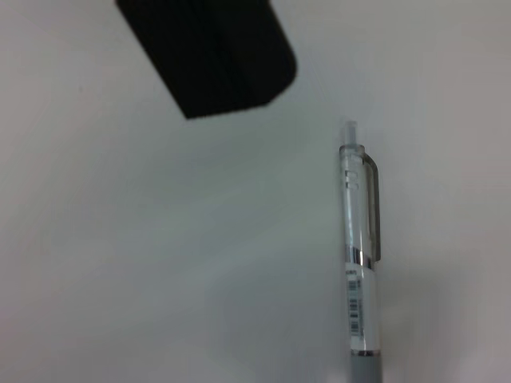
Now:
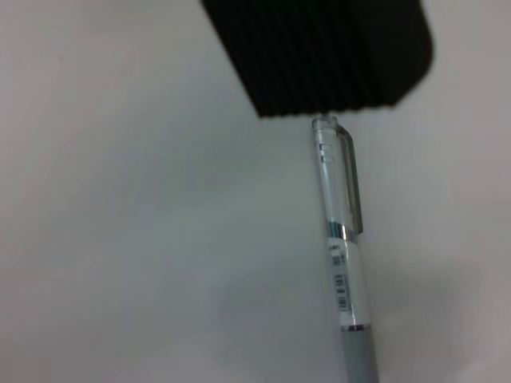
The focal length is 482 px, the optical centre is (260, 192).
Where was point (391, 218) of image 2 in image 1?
[409, 248]
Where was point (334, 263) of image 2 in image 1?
[350, 287]
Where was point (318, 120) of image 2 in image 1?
[346, 148]
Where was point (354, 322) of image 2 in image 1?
[364, 348]
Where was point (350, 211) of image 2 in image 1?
[370, 238]
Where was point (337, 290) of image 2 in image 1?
[350, 314]
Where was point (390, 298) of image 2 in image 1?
[402, 327]
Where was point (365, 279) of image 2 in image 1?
[379, 306]
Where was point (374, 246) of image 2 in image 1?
[390, 274]
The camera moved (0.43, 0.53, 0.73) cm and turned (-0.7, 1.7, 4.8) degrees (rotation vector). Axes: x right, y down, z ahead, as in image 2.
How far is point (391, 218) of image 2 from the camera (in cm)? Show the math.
In image 1: (409, 248)
Lens distortion: small
With the camera's turn undone = (409, 248) rotated by (0.7, -1.7, -4.8) degrees = (397, 230)
Parallax in y = 230 − 218 = 12 px
Pixels from centre = 230 − 192 = 38 px
Depth = (focal length × move down − pixels from centre × move ahead) / parallax = (482 × 0.53 − 38 × 0.73) / 12 = (255.46 − 27.74) / 12 = 227.72 / 12 = 19.0 cm
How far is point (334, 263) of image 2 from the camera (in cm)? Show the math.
In image 1: (350, 287)
Lens distortion: small
With the camera's turn undone = (350, 287) rotated by (0.7, -1.7, -4.8) degrees = (342, 273)
Parallax in y = 273 − 263 = 10 px
Pixels from centre = 273 − 192 = 81 px
Depth = (focal length × move down − pixels from centre × move ahead) / parallax = (482 × 0.53 − 81 × 0.73) / 10 = (255.46 − 59.13) / 10 = 196.33 / 10 = 19.6 cm
